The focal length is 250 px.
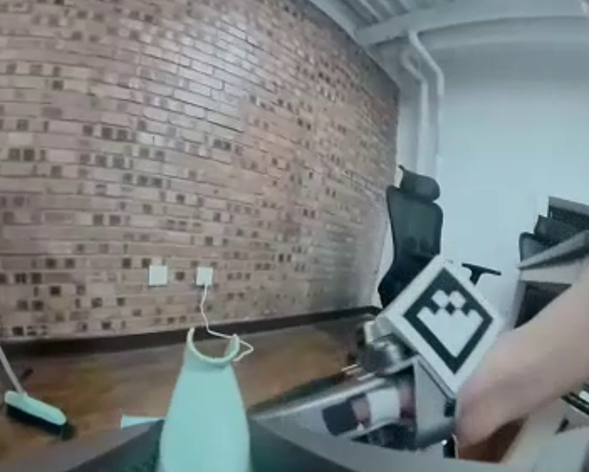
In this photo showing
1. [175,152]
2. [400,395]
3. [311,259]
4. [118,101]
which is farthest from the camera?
[311,259]

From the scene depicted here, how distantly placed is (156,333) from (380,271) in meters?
2.32

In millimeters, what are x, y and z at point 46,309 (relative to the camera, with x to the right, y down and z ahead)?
(-993, 260, 667)

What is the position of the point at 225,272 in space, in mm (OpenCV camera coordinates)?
(-369, 197, 1350)

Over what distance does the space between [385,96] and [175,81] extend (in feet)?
6.93

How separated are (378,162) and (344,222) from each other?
752mm

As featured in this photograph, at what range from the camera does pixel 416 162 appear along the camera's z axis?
2.41 metres

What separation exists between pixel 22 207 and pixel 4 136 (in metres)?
0.30

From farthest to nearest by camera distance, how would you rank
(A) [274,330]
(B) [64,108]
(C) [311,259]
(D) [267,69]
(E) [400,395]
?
(C) [311,259] > (A) [274,330] > (D) [267,69] > (B) [64,108] > (E) [400,395]

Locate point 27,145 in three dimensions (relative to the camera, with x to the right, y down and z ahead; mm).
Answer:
(-944, -429, 617)

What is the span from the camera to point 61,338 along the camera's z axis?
0.71m

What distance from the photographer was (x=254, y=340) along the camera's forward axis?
144.3 centimetres

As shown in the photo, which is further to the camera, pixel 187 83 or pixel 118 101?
pixel 187 83

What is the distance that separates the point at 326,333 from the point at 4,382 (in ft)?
6.41

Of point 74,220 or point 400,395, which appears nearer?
point 400,395

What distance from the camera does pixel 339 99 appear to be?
1.97 m

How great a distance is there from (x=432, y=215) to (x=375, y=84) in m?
1.40

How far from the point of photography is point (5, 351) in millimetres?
507

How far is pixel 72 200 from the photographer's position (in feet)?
2.50

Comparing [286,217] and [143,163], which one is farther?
[286,217]

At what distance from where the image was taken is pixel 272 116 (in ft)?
4.94

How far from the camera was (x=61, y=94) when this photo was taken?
0.70 m

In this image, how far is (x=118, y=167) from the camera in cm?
89.9
